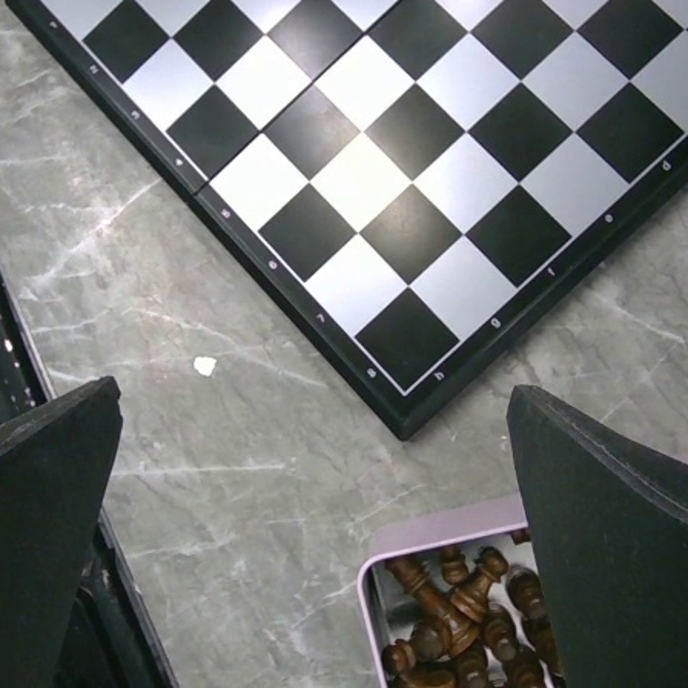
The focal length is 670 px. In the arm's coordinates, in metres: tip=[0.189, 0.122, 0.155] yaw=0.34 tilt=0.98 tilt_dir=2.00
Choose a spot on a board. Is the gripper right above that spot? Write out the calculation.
Board: pixel (421, 119)
Spot straight below the gripper: (366, 392)
Offset right in the image ≈ 0.026 m
Offset up in the image ≈ 0.117 m
Image right, in the arm's axes = (cos(yaw), sin(yaw)) = (cos(0.34), sin(0.34)) = (0.943, 0.333)
Image up, in the arm's axes = (-sin(yaw), cos(yaw)) = (-0.333, 0.943)
Move = offset right × image right + offset up × image up = 0.026 × (0.943, 0.333) + 0.117 × (-0.333, 0.943) = (-0.014, 0.119) m
New position = tip + move = (0.189, 0.122) + (-0.014, 0.119) = (0.175, 0.241) m
Distance to move = √((-0.014)² + 0.119²) = 0.120 m
Lined up (within 0.02 m)? 0.120 ≥ 0.02, so no
